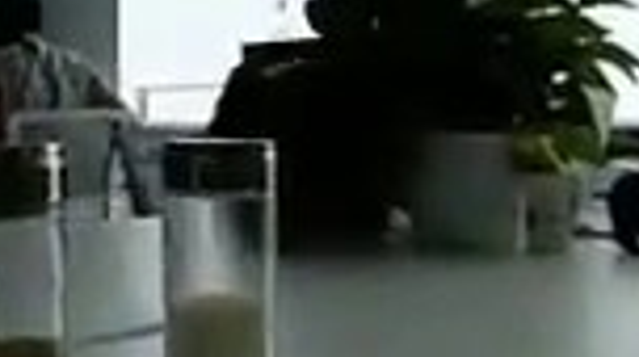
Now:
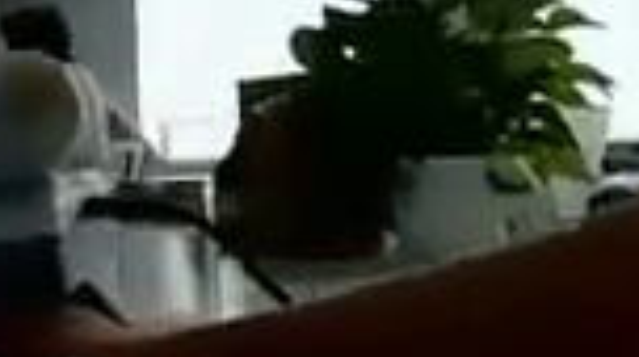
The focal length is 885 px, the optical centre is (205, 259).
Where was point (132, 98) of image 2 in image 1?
[113, 63]
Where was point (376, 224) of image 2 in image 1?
[384, 200]
